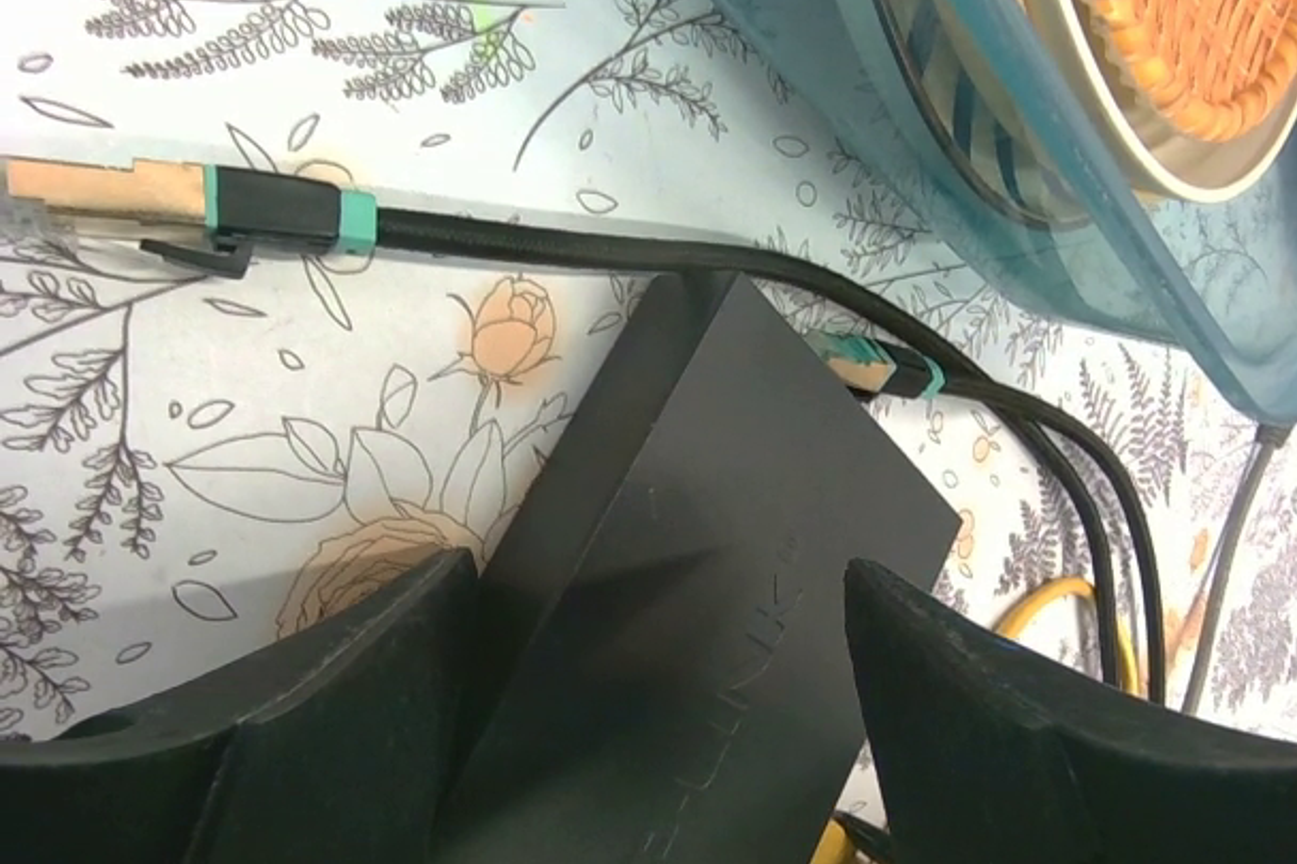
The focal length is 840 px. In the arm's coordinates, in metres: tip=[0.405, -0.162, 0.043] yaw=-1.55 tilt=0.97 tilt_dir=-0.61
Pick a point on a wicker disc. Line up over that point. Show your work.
Wicker disc: pixel (1206, 35)
Going straight down, the gripper lands at: (657, 575)
Error right in the image: about 0.141 m
Error up in the image: about 0.114 m
Image right, in the arm's axes = (cos(yaw), sin(yaw)) = (cos(-1.55), sin(-1.55)) = (0.021, -1.000)
Image up, in the arm's axes = (-sin(yaw), cos(yaw)) = (1.000, 0.021)
Move = error right * image right + error up * image up = 0.141 * (0.021, -1.000) + 0.114 * (1.000, 0.021) = (0.117, -0.139) m
New position = tip + move = (0.405, -0.162) + (0.117, -0.139) = (0.522, -0.301) m
Distance to move = sqrt(0.117^2 + (-0.139)^2) = 0.182 m
Lined up before the move (within 0.02 m)? 0.182 >= 0.02, so no
